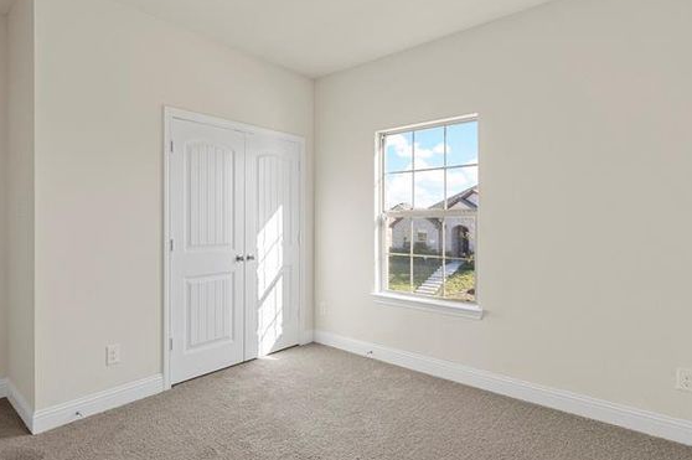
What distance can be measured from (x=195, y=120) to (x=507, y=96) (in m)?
2.24

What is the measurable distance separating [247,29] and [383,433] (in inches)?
113

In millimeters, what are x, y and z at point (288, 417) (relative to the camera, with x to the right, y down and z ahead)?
(-386, 1156, 2756)

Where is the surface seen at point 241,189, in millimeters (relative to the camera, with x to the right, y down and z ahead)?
(-903, -343, 3588)

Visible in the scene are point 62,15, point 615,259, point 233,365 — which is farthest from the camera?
point 233,365

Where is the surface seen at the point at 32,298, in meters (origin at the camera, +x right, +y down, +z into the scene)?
(-1.81, 0.40, 2.30)

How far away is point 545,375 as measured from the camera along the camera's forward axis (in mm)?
3162

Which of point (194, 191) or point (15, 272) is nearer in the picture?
point (15, 272)

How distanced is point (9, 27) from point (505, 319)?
3.94m

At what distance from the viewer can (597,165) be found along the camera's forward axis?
295cm

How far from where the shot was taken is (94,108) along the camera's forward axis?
2541 millimetres

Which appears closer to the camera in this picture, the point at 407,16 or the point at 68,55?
the point at 68,55

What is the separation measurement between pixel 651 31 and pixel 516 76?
717 mm

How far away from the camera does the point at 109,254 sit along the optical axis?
2.65 meters

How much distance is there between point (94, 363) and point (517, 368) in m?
2.78

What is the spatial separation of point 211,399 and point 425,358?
169cm

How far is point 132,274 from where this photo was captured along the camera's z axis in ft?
9.11

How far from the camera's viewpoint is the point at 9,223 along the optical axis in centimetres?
265

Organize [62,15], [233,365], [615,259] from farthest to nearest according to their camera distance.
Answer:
[233,365], [615,259], [62,15]

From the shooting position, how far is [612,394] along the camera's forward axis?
295 cm

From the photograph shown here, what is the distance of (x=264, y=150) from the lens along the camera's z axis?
3816mm

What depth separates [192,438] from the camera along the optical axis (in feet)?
7.90
